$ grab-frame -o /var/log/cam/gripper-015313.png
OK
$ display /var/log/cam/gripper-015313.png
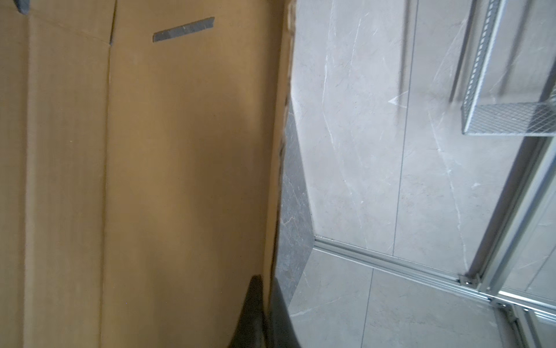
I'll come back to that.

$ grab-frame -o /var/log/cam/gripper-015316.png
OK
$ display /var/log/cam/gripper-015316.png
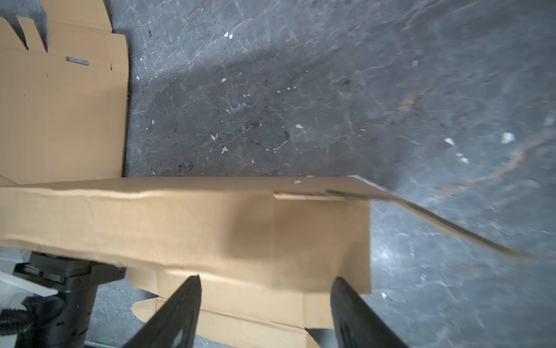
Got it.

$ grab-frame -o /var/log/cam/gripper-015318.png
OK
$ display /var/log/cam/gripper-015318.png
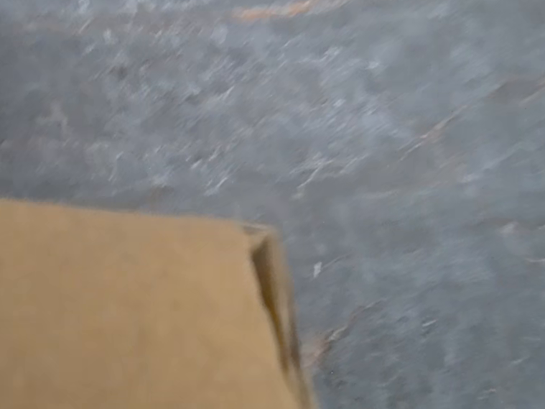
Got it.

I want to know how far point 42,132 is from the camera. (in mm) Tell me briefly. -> Somewhere near 193 mm.
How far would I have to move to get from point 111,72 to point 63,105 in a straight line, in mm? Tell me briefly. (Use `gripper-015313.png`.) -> Around 43 mm, point to point.
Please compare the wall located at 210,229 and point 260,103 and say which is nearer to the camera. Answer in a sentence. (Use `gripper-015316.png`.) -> That's the wall located at 210,229.
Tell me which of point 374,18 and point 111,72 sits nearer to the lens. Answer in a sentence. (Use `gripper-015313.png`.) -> That would be point 111,72.
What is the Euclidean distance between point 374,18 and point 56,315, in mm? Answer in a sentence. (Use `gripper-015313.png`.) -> It comes to 534 mm.
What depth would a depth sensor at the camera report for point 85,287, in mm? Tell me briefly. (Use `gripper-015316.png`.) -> Depth: 234 mm.
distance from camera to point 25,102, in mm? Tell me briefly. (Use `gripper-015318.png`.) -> Depth: 193 mm.
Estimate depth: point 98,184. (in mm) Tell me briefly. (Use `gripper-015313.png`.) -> Maybe 171 mm.
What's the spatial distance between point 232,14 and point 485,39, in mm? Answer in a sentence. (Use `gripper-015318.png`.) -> My estimate is 192 mm.
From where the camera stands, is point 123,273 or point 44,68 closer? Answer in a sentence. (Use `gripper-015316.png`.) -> The nearer one is point 123,273.
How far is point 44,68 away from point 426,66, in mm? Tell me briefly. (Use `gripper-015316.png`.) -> Looks like 614 mm.
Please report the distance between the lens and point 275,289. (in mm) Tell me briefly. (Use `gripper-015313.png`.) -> Close to 81 mm.
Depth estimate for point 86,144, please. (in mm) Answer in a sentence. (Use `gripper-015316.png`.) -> Point 86,144 sits about 361 mm away.
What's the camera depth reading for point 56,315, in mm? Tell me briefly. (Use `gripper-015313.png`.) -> Around 155 mm.
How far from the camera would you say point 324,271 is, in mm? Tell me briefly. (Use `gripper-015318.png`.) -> Somewhere near 246 mm.
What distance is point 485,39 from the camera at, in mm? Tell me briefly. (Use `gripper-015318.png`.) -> 372 mm, roughly.
